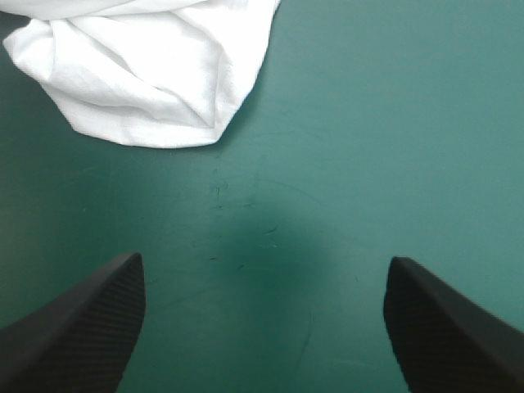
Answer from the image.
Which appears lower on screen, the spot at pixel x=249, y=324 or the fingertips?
the spot at pixel x=249, y=324
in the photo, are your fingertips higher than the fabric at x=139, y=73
no
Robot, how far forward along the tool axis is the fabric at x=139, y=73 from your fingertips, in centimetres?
about 17.8 centimetres
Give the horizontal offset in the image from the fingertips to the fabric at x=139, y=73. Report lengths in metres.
0.084 metres to the left
